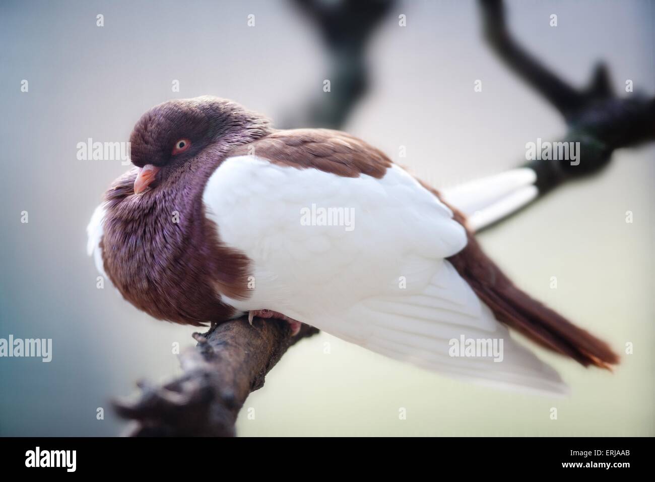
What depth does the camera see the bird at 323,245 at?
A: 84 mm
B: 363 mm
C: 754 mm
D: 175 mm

B

